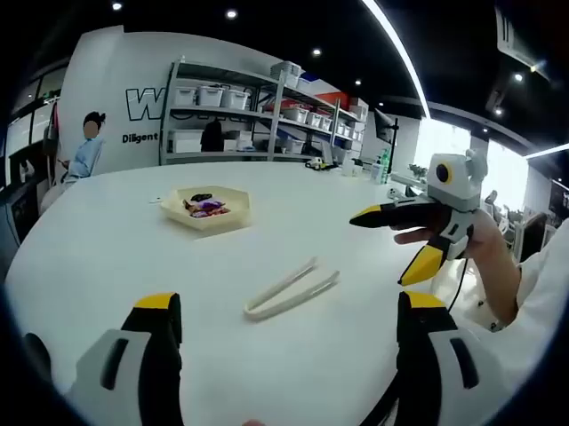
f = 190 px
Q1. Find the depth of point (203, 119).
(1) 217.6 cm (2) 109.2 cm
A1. 1

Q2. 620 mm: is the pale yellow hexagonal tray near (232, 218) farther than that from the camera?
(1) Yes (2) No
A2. 2

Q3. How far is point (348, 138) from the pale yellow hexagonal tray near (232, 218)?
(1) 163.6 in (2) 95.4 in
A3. 1

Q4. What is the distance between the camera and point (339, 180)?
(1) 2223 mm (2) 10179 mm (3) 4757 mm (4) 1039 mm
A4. 4

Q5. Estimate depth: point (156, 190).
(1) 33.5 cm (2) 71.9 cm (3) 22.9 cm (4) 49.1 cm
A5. 4

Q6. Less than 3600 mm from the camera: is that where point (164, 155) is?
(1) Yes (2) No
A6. 1

